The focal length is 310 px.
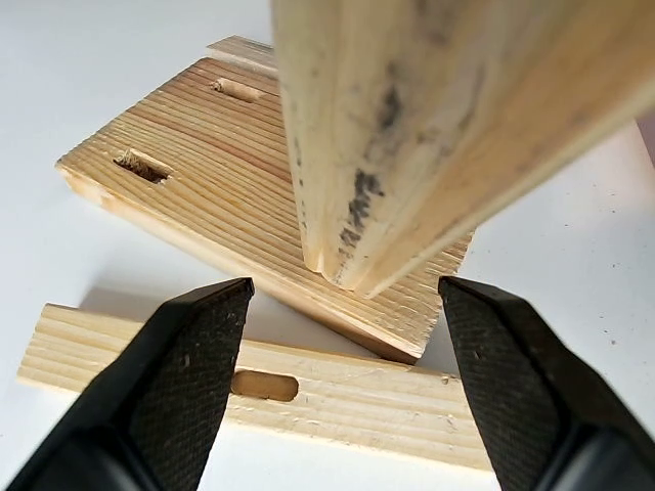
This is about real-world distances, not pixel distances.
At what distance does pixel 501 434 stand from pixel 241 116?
0.701 feet

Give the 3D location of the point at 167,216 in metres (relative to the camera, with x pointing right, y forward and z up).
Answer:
(-0.089, 0.163, 0.026)

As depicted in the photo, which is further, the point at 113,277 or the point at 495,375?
the point at 113,277

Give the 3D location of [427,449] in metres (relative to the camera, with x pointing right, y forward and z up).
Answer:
(0.036, 0.122, -0.072)

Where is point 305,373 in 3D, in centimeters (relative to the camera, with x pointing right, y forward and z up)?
(-1.3, 13.4, -4.7)

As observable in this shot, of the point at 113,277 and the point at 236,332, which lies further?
the point at 113,277

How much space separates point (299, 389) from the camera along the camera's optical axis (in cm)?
13.1

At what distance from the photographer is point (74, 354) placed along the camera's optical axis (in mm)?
137

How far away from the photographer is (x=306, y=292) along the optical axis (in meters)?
0.147

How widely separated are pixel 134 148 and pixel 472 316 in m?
0.204

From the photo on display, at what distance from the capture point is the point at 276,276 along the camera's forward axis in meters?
0.151

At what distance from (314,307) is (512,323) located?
9.8 centimetres

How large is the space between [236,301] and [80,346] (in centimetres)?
10.1

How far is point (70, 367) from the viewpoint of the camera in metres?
0.134

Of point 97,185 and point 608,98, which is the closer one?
point 608,98

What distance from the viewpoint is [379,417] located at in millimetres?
127

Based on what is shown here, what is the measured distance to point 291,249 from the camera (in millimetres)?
157

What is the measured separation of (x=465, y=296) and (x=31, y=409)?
0.198 meters

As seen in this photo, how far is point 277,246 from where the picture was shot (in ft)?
0.515

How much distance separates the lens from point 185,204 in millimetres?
167

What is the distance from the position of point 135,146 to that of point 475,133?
19.4 cm

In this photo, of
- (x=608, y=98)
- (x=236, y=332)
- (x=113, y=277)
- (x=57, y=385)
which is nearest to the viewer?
(x=608, y=98)

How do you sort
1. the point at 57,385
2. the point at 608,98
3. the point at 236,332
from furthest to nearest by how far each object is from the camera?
the point at 57,385, the point at 236,332, the point at 608,98
